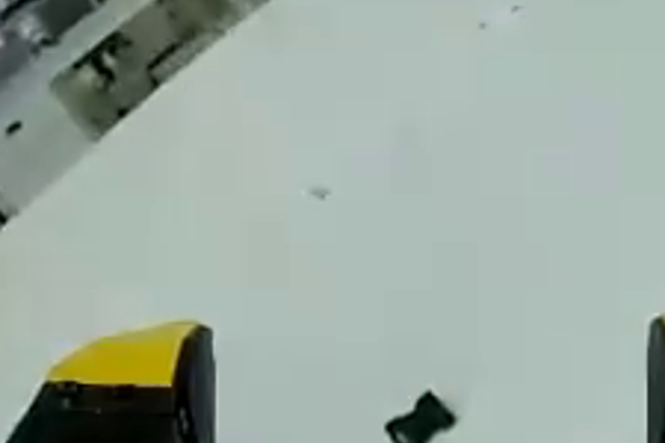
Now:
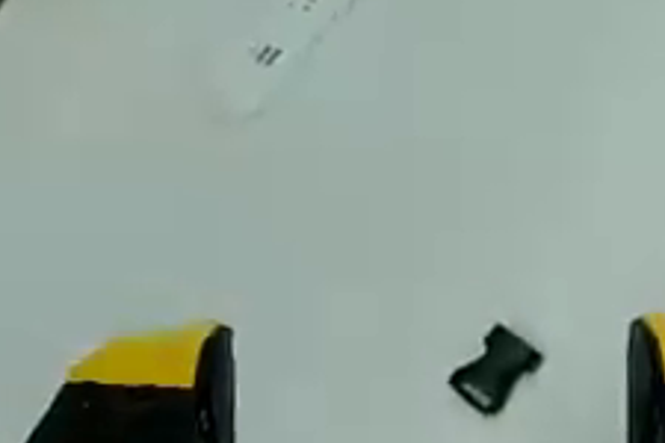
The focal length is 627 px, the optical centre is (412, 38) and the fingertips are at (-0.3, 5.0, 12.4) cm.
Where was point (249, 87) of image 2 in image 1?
[303, 214]
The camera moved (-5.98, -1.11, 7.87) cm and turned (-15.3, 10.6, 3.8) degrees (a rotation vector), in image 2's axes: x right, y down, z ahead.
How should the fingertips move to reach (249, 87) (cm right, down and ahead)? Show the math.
Match in image 1: (303, 214)
Lens distortion: small
Corrected for the turn = (303, 214) rotated by (15.3, -10.6, -3.8) degrees = (191, 57)
Disparity in x = 191 − 249 = -58 px
Pixels from centre = 191 − 412 = -221 px
Depth = (focal length × move right − pixels from centre × move ahead) / disparity = (627 × (-5.98) − (-221) × 7.87) / (-58) = (-3749.46 − (-1739.27)) / (-58) = -2010.19 / (-58) = 34.7 cm
Right of the camera ≈ -9.2 cm
Down from the camera ≈ 2.7 cm
From the fingertips = (right, down, depth) − fingertips = (-9.2, 2.7, 34.7) − (-0.3, 5.0, 12.4) = (-8.9, -2.3, 22.3) cm
Is that point where the fingertips would close? no
